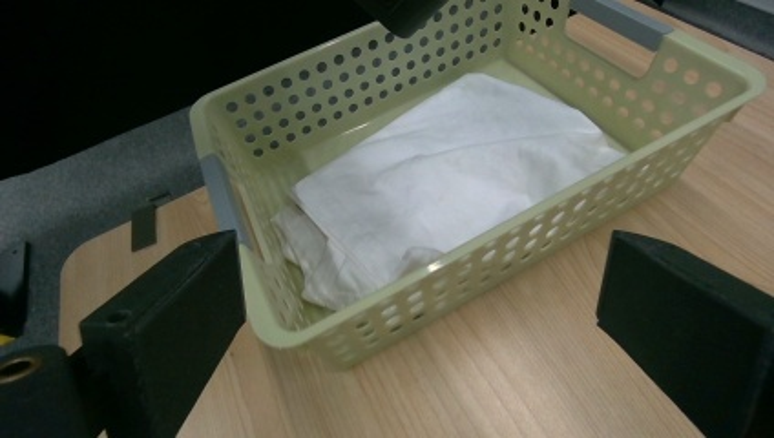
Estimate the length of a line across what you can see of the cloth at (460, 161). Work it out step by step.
Real size ≈ 22.9 cm
Endpoints: (288, 257), (564, 104)
Apparent size = √((564 − 288)² + (257 − 104)²) = 316 px
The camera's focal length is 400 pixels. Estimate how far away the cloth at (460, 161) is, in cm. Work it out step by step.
Distance = focal length × real size ÷ apparent size = 400 × 22.9 ÷ 316 = 29.0 cm
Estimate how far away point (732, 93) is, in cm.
22.0
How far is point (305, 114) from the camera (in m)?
0.326
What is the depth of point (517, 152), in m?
0.272
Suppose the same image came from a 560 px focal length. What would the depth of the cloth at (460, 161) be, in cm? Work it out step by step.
Distance = focal length × real size ÷ apparent size = 560 × 22.9 ÷ 316 = 40.6 cm
